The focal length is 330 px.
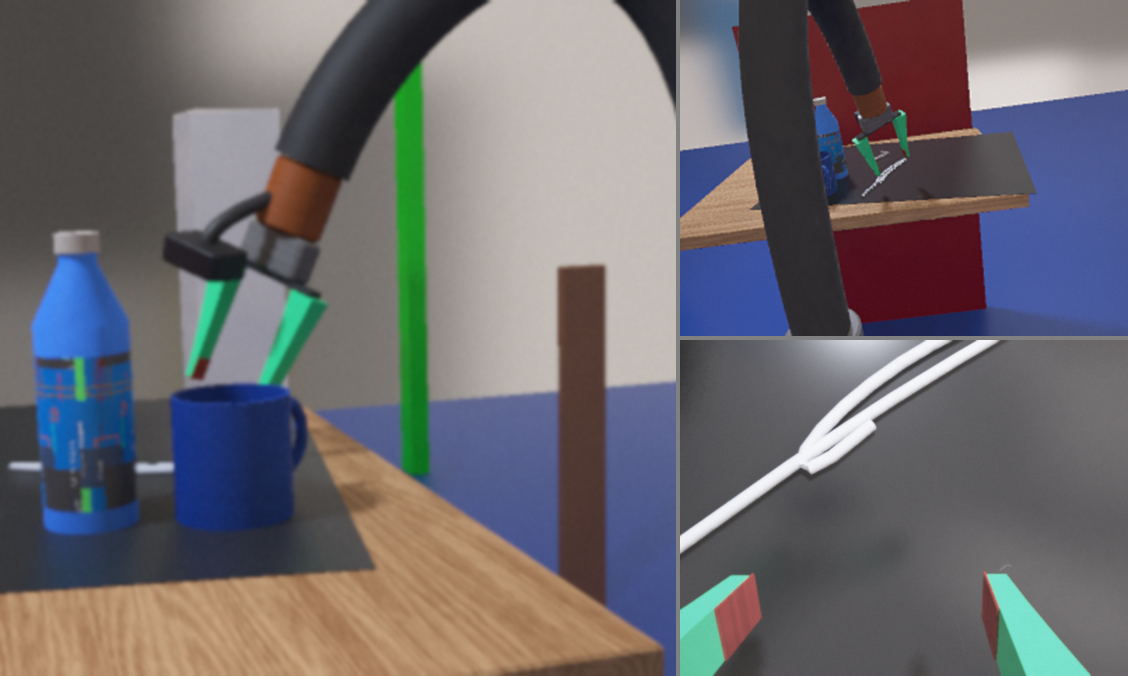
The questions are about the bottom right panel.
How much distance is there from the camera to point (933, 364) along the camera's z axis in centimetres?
16.6

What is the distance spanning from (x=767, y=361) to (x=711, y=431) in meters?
0.04

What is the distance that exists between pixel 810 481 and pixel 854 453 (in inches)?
0.93

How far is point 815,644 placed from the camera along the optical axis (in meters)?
0.15

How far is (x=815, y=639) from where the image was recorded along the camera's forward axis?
0.507 feet

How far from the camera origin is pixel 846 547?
157 mm

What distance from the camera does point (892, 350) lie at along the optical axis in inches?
6.33

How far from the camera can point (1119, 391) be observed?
7.57 inches

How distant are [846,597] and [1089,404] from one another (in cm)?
17.2

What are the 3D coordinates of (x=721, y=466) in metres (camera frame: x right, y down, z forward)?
(-0.078, -0.018, 0.145)

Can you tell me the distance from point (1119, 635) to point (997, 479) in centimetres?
12.4

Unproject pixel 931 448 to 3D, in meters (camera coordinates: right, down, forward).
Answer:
(0.014, -0.030, 0.166)

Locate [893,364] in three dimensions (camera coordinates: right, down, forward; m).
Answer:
(-0.005, -0.067, 0.156)

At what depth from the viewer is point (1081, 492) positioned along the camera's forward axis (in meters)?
0.19

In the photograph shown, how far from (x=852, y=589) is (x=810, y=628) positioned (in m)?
0.03

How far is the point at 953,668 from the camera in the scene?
0.559 ft

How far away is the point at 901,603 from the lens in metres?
0.16

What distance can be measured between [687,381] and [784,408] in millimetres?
39
